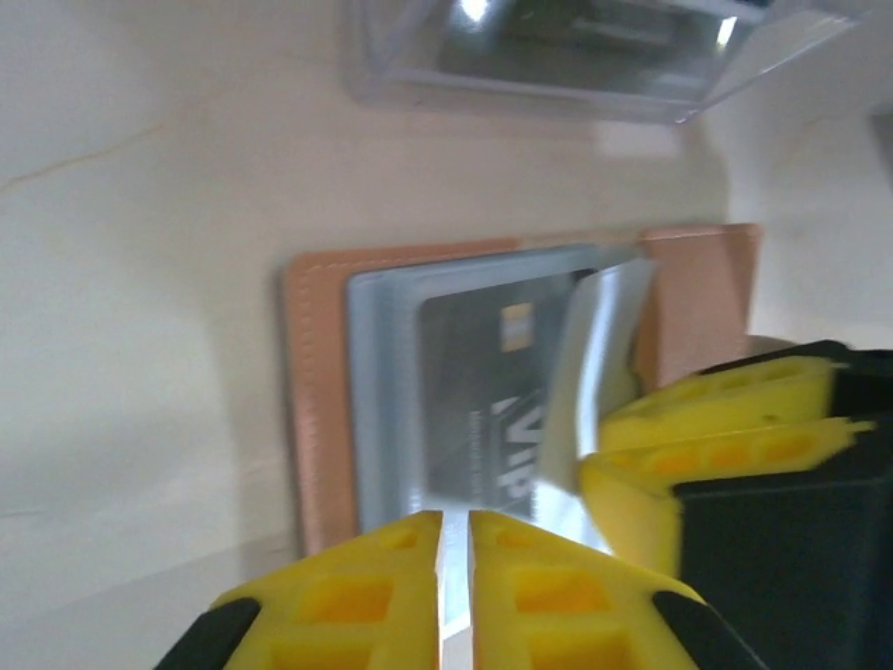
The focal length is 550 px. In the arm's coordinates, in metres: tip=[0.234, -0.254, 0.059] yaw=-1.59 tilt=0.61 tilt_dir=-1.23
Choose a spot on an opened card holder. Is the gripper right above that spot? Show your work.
Opened card holder: at (314, 392)
Spot straight below the gripper: (371, 462)
Offset right in the image ≈ -0.010 m
Offset up in the image ≈ 0.017 m
Image right, in the arm's axes = (cos(yaw), sin(yaw)) = (cos(-1.59), sin(-1.59)) = (-0.019, -1.000)
Image up, in the arm's axes = (-sin(yaw), cos(yaw)) = (1.000, -0.019)
Move = offset right · image right + offset up · image up = -0.010 · (-0.019, -1.000) + 0.017 · (1.000, -0.019) = (0.017, 0.010) m
Goal = tip + move = (0.234, -0.254) + (0.017, 0.010) = (0.251, -0.244) m
Length of the move = √(0.017² + 0.010²) = 0.01972 m
Lined up (within 0.02 m)? 0.01972 < 0.02, so yes
